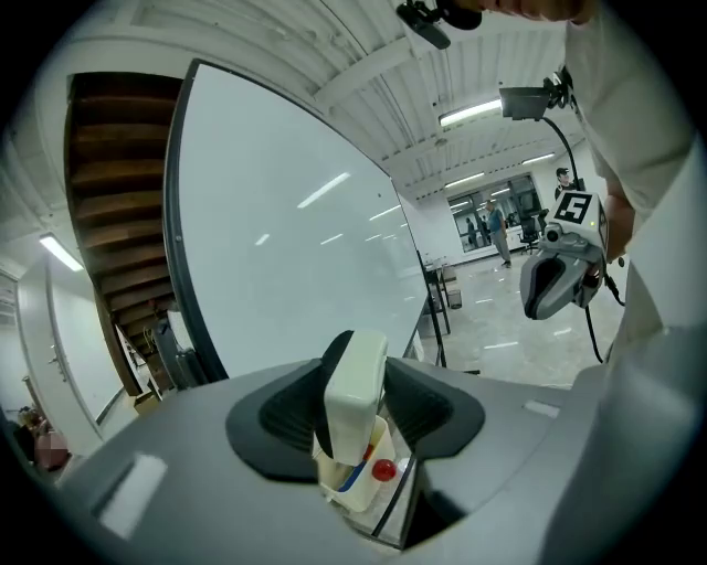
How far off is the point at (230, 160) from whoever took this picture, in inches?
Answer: Around 7.7 in.
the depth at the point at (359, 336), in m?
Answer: Looks like 0.102 m.
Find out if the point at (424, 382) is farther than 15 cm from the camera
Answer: No.
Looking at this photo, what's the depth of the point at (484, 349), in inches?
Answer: Depth: 55.0 in.
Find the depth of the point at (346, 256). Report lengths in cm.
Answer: Maybe 40.3 cm.
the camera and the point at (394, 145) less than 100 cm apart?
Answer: No.
